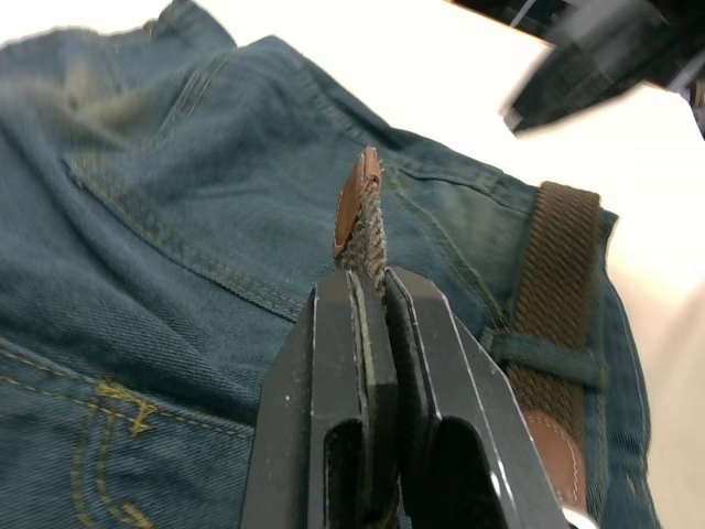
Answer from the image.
Estimate how far from the lens the spot at (299, 133) is. Measure in mm. A rough figure will do.
=> around 237 mm
Give me the depth of the spot at (453, 233). Measure in mm. A rough figure will do.
=> around 230 mm
How much distance separates the camera from the spot at (167, 217)? Measure in mm. A rough figure will do.
=> around 181 mm
I need to know which of the spot at (413, 326) and the spot at (150, 195) is farther from the camera.
=> the spot at (150, 195)
How far from the camera would you say the spot at (250, 371) is? Measure in mm. A rough figure will do.
=> around 154 mm
